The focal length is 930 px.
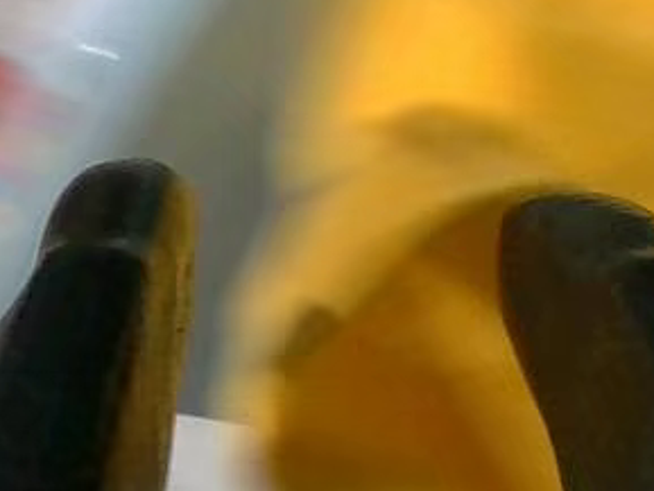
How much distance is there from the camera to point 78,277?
70mm

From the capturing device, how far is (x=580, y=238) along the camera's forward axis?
0.083 m

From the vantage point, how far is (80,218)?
0.271 feet

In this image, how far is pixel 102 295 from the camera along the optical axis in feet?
0.225

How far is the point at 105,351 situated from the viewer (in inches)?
2.52
